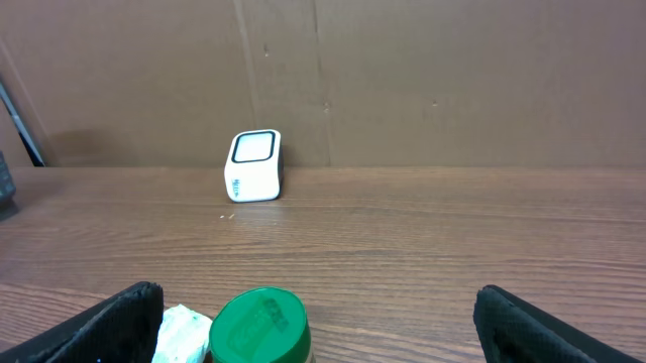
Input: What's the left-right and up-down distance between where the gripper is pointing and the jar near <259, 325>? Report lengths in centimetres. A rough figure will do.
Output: left 4, down 11
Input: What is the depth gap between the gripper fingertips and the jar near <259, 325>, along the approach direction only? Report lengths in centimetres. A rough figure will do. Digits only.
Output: 9
